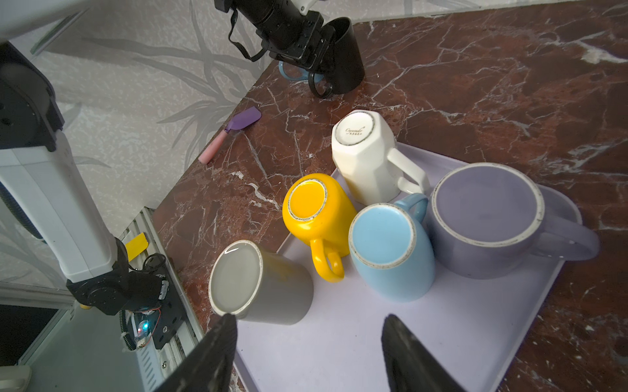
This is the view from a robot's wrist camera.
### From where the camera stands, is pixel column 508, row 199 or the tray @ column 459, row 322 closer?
pixel column 508, row 199

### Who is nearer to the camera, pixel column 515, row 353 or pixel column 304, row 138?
pixel column 515, row 353

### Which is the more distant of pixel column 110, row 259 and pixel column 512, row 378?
pixel column 110, row 259

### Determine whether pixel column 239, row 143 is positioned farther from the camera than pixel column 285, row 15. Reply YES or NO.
YES

